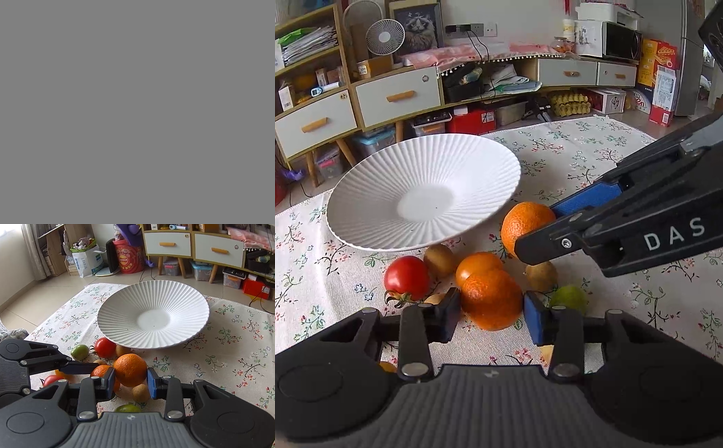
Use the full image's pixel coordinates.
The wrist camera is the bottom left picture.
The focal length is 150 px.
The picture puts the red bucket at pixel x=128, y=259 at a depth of 125cm.
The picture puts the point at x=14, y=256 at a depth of 137cm.
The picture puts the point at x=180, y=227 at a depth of 84cm.
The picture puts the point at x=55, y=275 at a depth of 184cm.
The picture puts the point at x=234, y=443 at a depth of 3cm.
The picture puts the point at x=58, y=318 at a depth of 38cm.
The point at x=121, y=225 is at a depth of 99cm.
